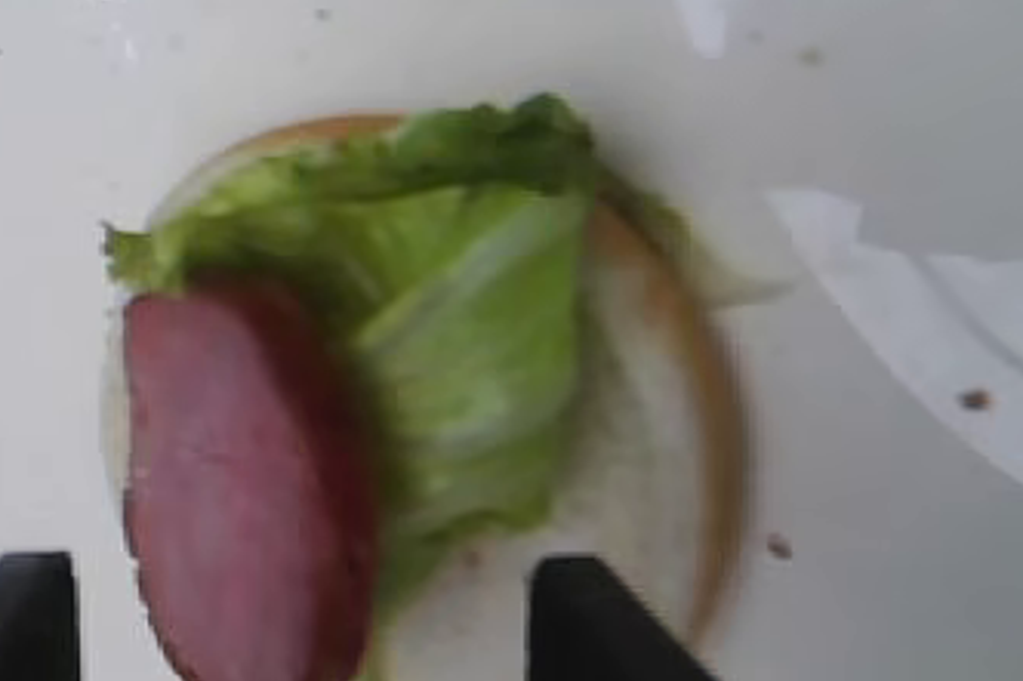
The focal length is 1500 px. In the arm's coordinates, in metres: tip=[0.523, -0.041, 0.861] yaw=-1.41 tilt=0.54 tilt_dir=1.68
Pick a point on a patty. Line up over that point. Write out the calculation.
Patty: pixel (244, 500)
Where the gripper would land: (556, 340)
Offset right in the picture ≈ -0.033 m
Offset up in the picture ≈ -0.024 m
Picture right, in the arm's axes = (cos(yaw), sin(yaw)) = (cos(-1.41), sin(-1.41)) = (0.160, -0.987)
Picture up, in the arm's axes = (-sin(yaw), cos(yaw)) = (0.987, 0.160)
Move = offset right * picture right + offset up * picture up = -0.033 * (0.160, -0.987) + (-0.024) * (0.987, 0.160) = (-0.029, 0.029) m
Goal = tip + move = (0.523, -0.041) + (-0.029, 0.029) = (0.494, -0.012) m
Length of the move = sqrt((-0.029)^2 + 0.029^2) = 0.041 m
Lined up before the move (within 0.02 m)? 0.041 >= 0.02, so no
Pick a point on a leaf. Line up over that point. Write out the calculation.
Leaf: pixel (469, 291)
Where the gripper would land: (556, 340)
Offset right in the picture ≈ -0.009 m
Offset up in the picture ≈ 0.006 m
Picture right, in the arm's axes = (cos(yaw), sin(yaw)) = (cos(-1.41), sin(-1.41)) = (0.160, -0.987)
Picture up, in the arm's axes = (-sin(yaw), cos(yaw)) = (0.987, 0.160)
Move = offset right * picture right + offset up * picture up = -0.009 * (0.160, -0.987) + 0.006 * (0.987, 0.160) = (0.004, 0.010) m
Goal = tip + move = (0.523, -0.041) + (0.004, 0.010) = (0.527, -0.031) m
Length of the move = sqrt(0.004^2 + 0.010^2) = 0.011 m
Lined up before the move (within 0.02 m)? 0.011 < 0.02, so yes
